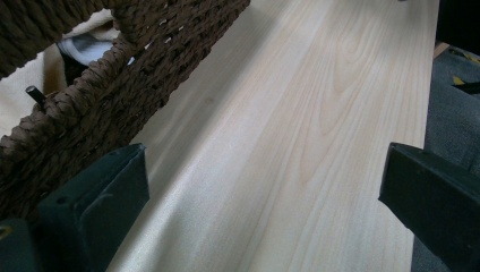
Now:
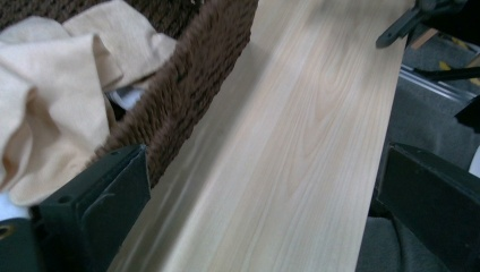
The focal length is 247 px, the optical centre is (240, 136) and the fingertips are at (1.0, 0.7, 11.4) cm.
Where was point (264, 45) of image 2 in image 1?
[268, 11]
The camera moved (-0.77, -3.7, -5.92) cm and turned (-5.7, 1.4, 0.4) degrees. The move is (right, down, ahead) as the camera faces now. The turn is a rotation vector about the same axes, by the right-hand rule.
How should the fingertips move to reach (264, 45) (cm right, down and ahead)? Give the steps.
In image 1: (268, 11)
Lens distortion: small
With the camera's turn undone = (268, 11) rotated by (5.7, -1.4, -0.4) degrees = (262, -21)
Disparity in y = -21 - 45 = -66 px
Pixels from centre = -21 - 136 = -157 px
Depth = (focal length * move down - pixels from centre * move ahead) / disparity = (247 * (-3.7) - (-157) * (-5.92)) / (-66) = (-913.9 - 929.44) / (-66) = -1843.34 / (-66) = 27.9 cm
Right of the camera = (x - centre x) * depth / focal length = (264 - 240) * 27.9 / 247 = 2.7 cm
Down from the camera = (y - centre y) * depth / focal length = (45 - 136) * 27.9 / 247 = -10.3 cm
Offset = (right, down, depth) - fingertips = (2.7, -10.3, 27.9) - (1.0, 0.7, 11.4) = (1.7, -11.0, 16.5) cm
Between the fingers? no
